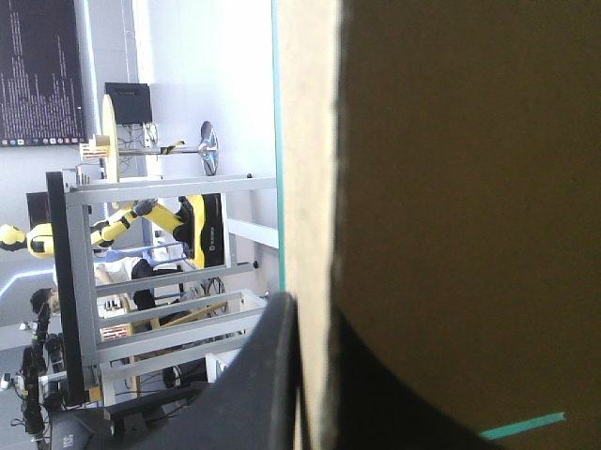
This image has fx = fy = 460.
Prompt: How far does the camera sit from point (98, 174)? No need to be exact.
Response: 360 cm

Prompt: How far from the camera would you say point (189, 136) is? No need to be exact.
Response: 325 cm

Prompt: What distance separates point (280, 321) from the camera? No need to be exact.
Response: 10 cm

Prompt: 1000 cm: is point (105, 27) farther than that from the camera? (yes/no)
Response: no

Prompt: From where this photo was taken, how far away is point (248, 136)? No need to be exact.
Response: 233 cm

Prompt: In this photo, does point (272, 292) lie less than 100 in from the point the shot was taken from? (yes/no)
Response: yes

